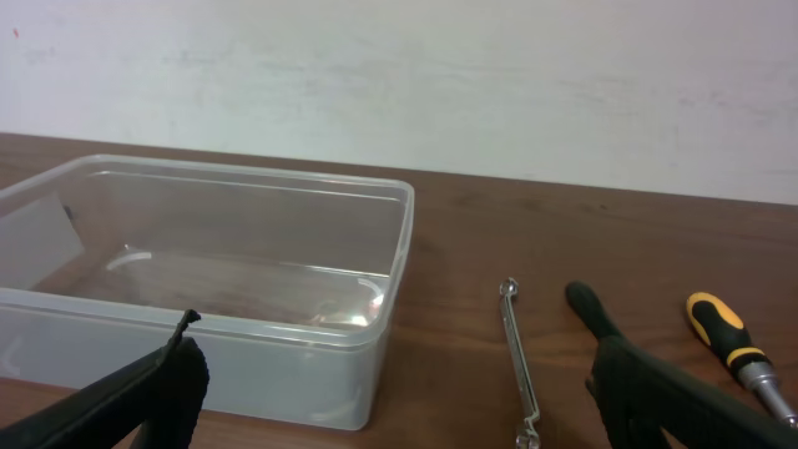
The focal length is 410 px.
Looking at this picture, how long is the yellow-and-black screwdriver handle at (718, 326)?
66 mm
